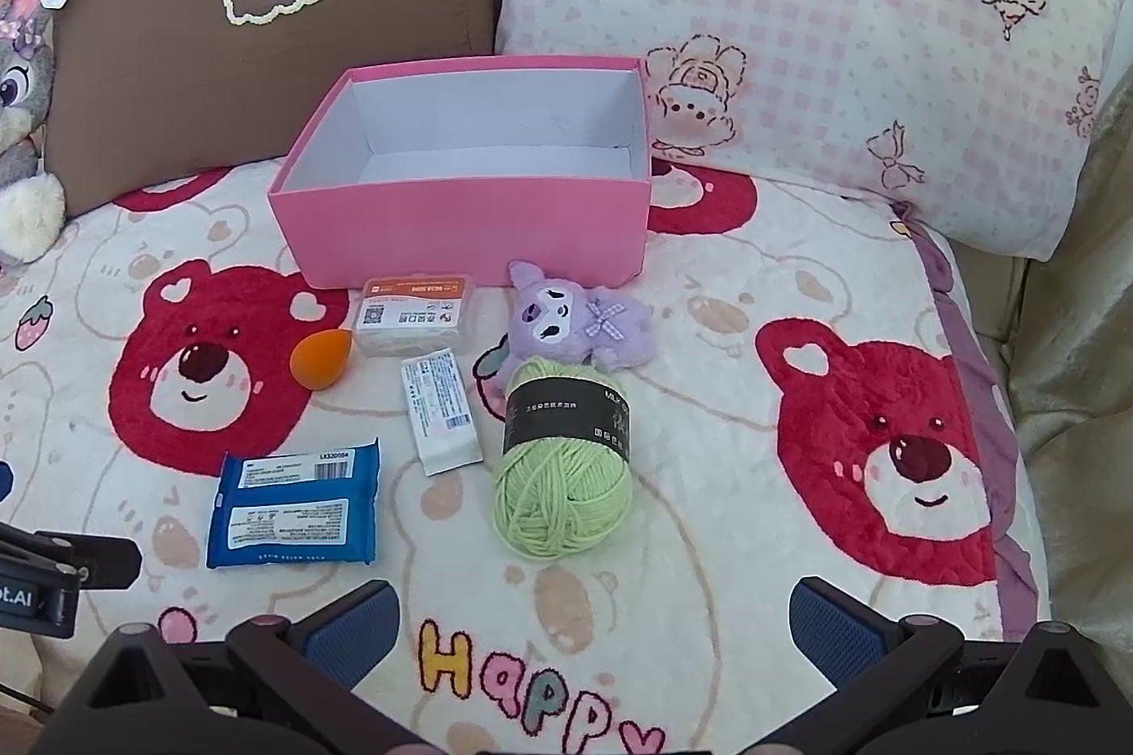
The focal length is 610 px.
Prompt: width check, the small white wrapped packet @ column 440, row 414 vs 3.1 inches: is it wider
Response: No

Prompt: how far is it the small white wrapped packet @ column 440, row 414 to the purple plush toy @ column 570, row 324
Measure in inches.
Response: It comes to 4.2 inches.

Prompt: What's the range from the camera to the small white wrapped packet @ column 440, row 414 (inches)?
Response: Estimated at 15.5 inches.

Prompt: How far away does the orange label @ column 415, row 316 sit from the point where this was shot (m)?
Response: I'd estimate 0.424 metres.

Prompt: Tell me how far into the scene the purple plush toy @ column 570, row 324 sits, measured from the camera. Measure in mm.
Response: Estimated at 411 millimetres.

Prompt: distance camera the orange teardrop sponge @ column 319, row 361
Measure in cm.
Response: Maybe 40.8 centimetres.

